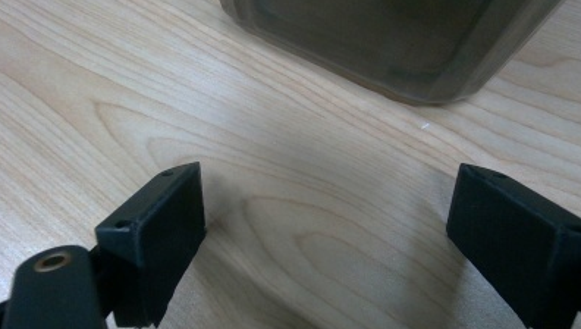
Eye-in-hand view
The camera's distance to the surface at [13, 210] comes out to 10.7 centimetres.
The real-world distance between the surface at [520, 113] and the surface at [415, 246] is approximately 7.1 centimetres.
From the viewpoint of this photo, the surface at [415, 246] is 9.8 centimetres away.
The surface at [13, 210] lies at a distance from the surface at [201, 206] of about 6.7 centimetres.
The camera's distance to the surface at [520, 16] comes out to 8.3 centimetres.
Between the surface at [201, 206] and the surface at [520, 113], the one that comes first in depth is the surface at [201, 206].
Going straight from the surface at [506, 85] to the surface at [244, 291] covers 12.8 centimetres.
